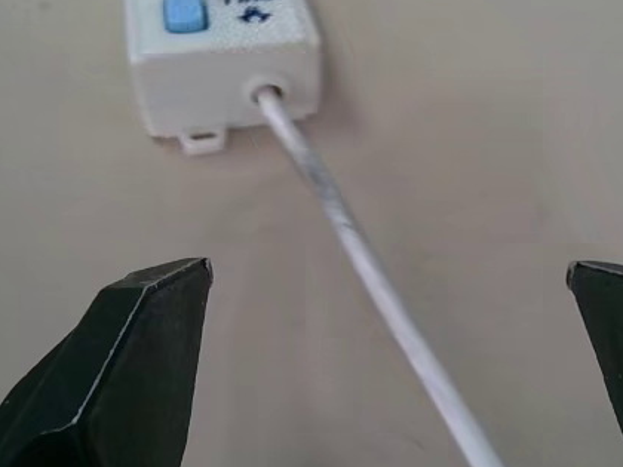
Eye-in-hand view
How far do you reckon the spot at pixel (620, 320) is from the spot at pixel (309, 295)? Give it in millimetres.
91 millimeters

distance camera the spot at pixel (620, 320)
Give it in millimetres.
84 millimeters

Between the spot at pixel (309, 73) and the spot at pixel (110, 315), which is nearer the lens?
the spot at pixel (110, 315)

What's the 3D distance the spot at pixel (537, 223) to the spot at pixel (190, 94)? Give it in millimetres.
119 millimeters

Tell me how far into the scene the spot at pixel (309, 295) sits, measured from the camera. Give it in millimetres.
163 millimeters

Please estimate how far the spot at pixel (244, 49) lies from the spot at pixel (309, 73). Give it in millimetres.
24 millimeters

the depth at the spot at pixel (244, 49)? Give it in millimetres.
180 millimeters

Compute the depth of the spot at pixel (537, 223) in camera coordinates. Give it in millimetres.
187 millimeters

